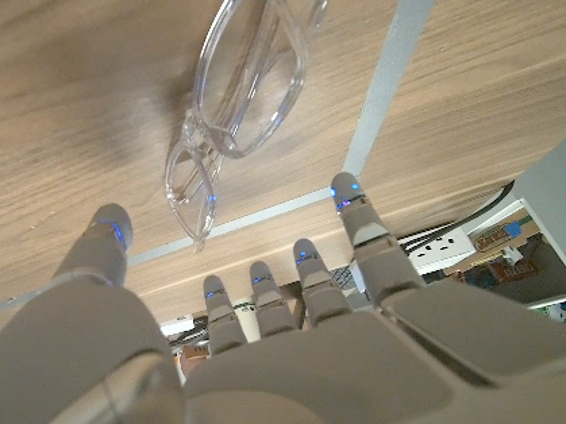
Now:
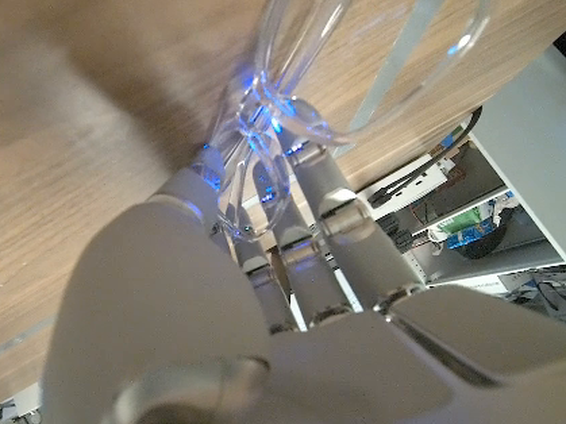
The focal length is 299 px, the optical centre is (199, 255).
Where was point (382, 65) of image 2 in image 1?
[362, 110]
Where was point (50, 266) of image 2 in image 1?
[72, 223]
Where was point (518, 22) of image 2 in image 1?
[513, 97]
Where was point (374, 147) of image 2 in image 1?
[383, 196]
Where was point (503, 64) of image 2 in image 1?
[518, 138]
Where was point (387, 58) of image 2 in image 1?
[365, 105]
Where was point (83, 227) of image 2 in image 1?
[99, 193]
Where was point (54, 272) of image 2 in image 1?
[75, 230]
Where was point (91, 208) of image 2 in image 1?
[106, 177]
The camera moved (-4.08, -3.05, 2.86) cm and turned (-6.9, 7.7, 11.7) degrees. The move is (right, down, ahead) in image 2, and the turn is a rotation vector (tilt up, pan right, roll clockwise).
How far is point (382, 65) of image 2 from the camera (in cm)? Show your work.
In image 1: (362, 110)
Lens distortion: small, but non-square pixels can throw off triangulation
Depth: about 15.8 cm
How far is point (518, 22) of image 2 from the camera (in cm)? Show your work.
In image 1: (513, 97)
Lens distortion: small, but non-square pixels can throw off triangulation
Depth: about 19.5 cm
